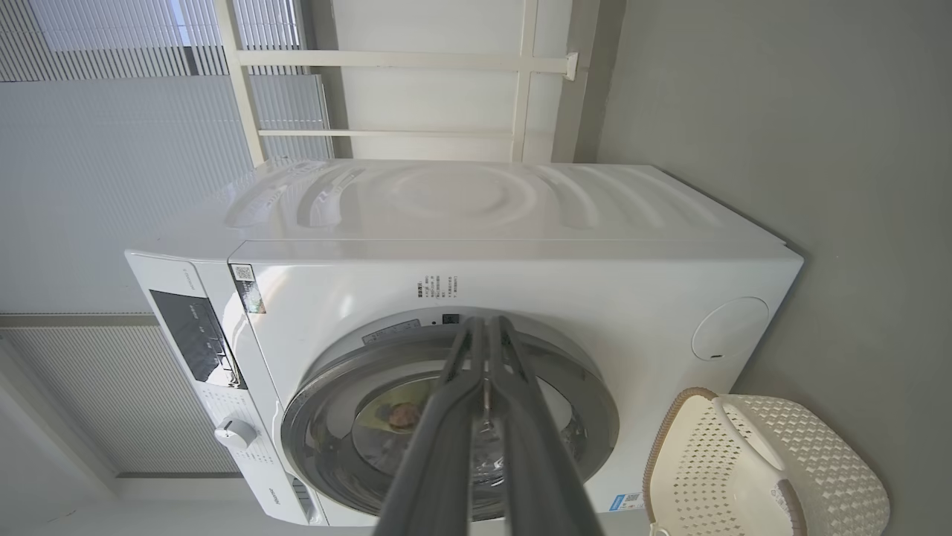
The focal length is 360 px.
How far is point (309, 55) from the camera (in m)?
0.776
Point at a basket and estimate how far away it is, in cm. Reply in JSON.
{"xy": [782, 482], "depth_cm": 32.1}
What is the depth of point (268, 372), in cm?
45.2
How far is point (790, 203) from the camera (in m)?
0.450
